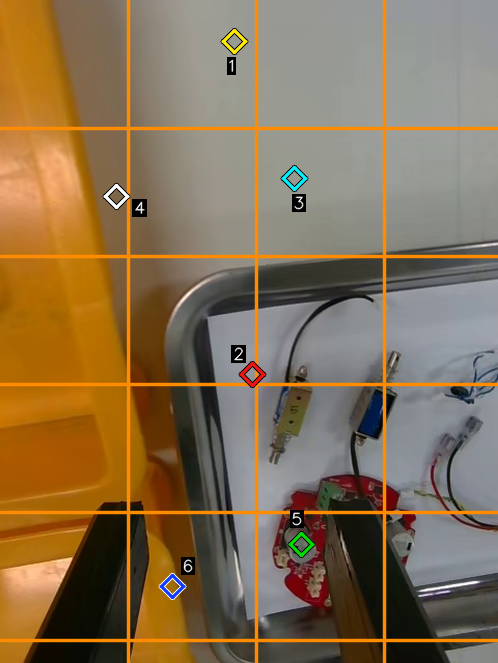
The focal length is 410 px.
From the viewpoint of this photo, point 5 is 0.237 metres away.
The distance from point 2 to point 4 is 0.121 metres.
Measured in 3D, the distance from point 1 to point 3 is 0.072 metres.
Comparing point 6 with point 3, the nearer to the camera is point 6.
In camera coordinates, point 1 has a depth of 0.199 metres.
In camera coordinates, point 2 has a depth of 0.234 metres.
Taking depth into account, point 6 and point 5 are 0.084 metres apart.
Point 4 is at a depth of 0.209 metres.
